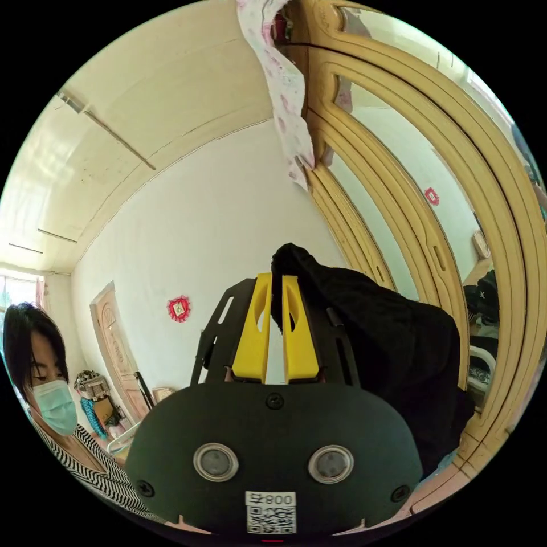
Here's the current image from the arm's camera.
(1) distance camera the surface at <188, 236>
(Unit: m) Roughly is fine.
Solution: 1.3
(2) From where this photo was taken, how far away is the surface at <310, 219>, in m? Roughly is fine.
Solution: 1.2
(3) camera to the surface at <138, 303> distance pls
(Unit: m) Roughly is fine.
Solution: 1.3
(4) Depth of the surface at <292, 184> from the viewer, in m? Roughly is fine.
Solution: 1.3
